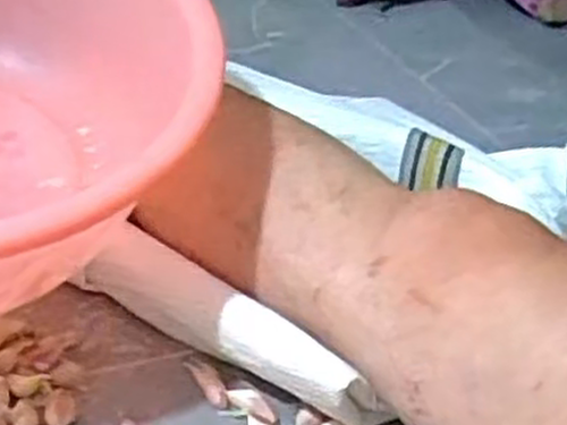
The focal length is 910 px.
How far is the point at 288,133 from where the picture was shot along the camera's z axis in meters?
0.58

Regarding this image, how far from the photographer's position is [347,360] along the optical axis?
1.608 ft

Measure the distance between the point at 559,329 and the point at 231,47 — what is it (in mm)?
510

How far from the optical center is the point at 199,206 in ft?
1.82

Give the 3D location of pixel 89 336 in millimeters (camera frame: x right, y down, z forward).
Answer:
(-121, 77, 556)

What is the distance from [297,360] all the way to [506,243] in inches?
4.82

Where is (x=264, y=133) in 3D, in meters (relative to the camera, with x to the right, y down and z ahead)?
(-0.013, -0.051, 0.578)

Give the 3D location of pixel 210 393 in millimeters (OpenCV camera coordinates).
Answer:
(-44, 106, 536)

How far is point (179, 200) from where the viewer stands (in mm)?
556

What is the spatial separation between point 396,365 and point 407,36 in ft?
1.75

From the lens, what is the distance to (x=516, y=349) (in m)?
0.45

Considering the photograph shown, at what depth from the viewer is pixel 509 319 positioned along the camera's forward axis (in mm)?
454

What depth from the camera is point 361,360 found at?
489mm

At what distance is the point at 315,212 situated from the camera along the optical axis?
53.5 centimetres

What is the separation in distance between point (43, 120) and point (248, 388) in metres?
0.23

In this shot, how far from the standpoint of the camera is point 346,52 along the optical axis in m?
0.90

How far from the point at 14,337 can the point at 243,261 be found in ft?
0.47
